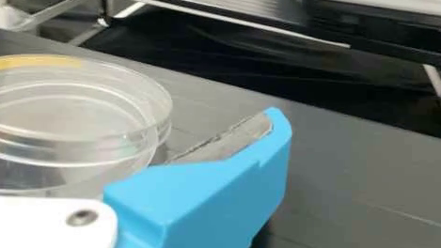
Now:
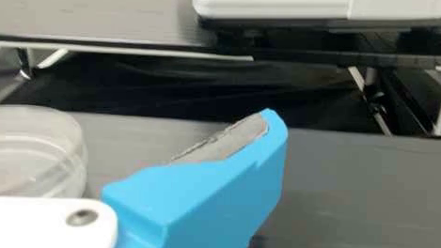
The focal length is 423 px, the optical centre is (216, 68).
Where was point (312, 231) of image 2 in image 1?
[436, 241]
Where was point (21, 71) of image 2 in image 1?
[99, 19]
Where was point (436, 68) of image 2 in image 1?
out of view
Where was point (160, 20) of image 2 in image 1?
out of view
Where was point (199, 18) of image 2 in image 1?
out of view
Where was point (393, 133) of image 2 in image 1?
out of view
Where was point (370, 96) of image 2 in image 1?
out of view
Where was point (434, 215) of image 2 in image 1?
out of view
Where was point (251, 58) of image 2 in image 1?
[344, 45]
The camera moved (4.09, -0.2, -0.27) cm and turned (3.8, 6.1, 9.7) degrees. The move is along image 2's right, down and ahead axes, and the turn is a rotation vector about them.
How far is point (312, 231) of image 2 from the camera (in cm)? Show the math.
In image 1: (436, 241)
Lens distortion: small
Without the rotation = (436, 241) rotated by (-3.8, -6.1, -9.7) degrees = (414, 229)
Shift in x = 414 - 312 = 102 px
Pixels from centre = 414 - 216 = 198 px
Depth = (focal length * move right - pixels from centre * move ahead) / shift = (423 * 4.09 - 198 * (-0.27)) / 102 = (1730.07 - (-53.46)) / 102 = 1783.53 / 102 = 17.5 cm
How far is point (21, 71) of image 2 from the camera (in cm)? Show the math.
In image 1: (99, 19)
Lens distortion: small
Without the rotation = (99, 19) rotated by (-3.8, -6.1, -9.7) degrees = (45, 71)
Shift in x = 45 - 21 = 24 px
Pixels from centre = 45 - 216 = -171 px
Depth = (focal length * move right - pixels from centre * move ahead) / shift = (423 * 4.09 - (-171) * (-0.27)) / 24 = (1730.07 - 46.17) / 24 = 1683.9 / 24 = 70.2 cm
